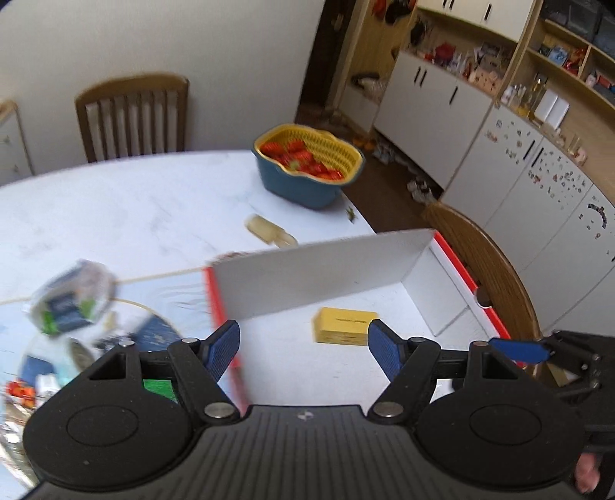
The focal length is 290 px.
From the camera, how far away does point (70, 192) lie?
387mm

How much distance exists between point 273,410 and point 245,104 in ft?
4.31

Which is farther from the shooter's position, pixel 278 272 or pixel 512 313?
pixel 512 313

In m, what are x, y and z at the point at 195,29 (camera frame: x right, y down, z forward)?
(-0.415, -0.861, 0.779)

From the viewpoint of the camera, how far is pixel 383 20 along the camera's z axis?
2.11m

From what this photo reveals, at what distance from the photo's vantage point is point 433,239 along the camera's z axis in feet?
1.14

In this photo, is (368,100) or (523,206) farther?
(368,100)

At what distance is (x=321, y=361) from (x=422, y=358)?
0.24 metres

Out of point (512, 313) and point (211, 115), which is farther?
point (211, 115)

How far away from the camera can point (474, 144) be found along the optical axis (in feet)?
5.25

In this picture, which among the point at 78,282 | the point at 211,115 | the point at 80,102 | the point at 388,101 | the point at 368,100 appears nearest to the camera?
the point at 78,282

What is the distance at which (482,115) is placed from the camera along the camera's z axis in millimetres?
1473

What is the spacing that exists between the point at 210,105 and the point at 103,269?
41.06 inches

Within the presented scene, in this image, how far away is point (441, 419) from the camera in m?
0.05

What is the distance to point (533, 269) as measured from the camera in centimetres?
136.3

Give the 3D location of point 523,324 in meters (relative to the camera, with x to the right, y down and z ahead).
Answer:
(0.414, 0.127, 0.416)

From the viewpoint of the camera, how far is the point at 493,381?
2.45 inches

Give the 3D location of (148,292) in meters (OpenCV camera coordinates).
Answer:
(-0.194, 0.044, 0.319)

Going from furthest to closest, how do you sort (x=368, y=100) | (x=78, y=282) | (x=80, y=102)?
(x=368, y=100), (x=80, y=102), (x=78, y=282)

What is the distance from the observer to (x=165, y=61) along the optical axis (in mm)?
830

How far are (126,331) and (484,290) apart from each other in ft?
2.11

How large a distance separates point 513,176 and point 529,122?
38.0 cm

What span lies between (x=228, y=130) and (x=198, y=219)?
95.7cm
